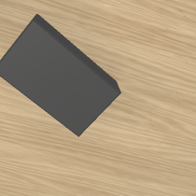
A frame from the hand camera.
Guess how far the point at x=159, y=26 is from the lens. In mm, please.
about 227 millimeters

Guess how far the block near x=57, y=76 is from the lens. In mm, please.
about 205 millimeters

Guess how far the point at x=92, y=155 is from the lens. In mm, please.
about 257 millimeters

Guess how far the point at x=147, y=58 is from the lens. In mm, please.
about 234 millimeters

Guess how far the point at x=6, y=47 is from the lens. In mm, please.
about 223 millimeters

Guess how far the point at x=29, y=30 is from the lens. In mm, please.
about 194 millimeters

